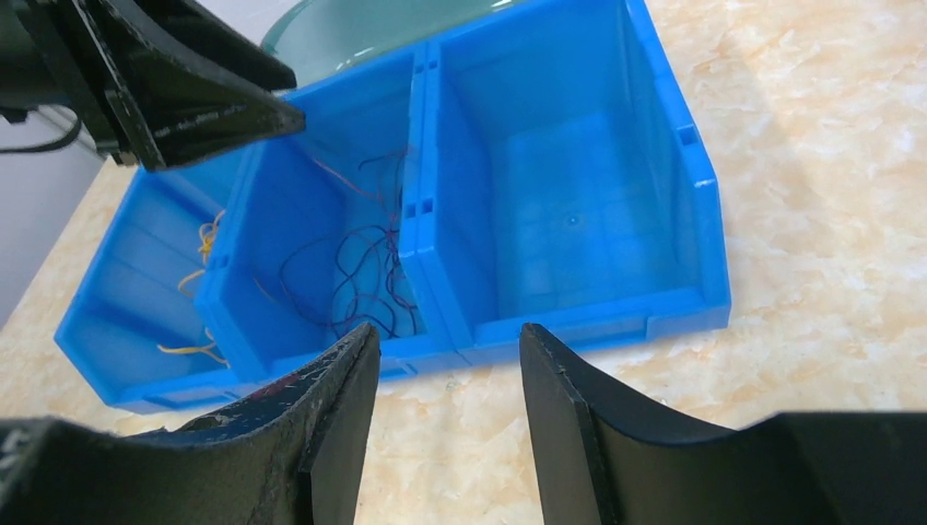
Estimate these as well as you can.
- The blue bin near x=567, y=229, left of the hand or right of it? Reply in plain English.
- That's right.
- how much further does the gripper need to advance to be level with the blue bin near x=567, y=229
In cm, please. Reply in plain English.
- Around 17.5 cm to go.
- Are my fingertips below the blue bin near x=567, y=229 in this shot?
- Yes.
